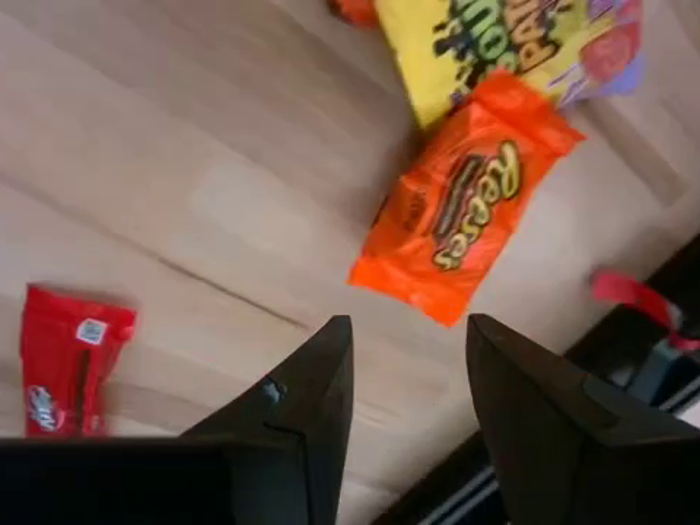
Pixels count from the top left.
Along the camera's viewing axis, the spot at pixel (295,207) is 171 mm out.
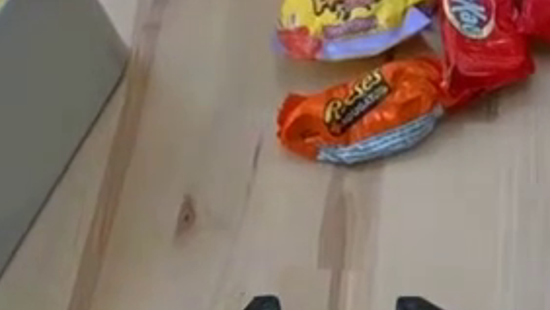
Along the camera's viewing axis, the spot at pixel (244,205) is 268 mm out.
